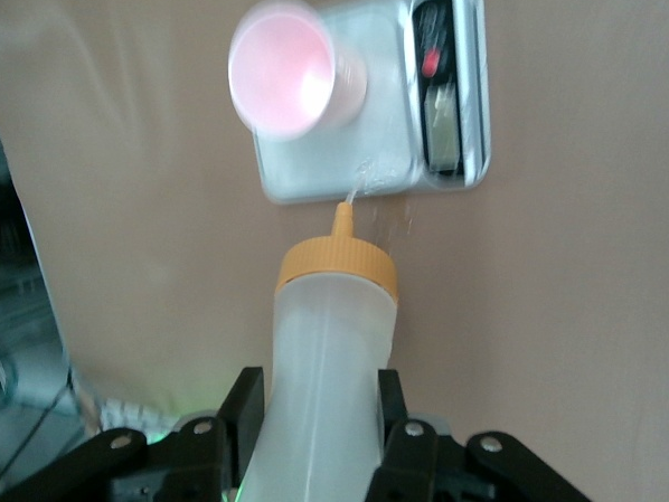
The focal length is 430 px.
pixel of the grey scale	(437, 98)
distance from fingertips to the sauce bottle at (331, 347)	2 cm
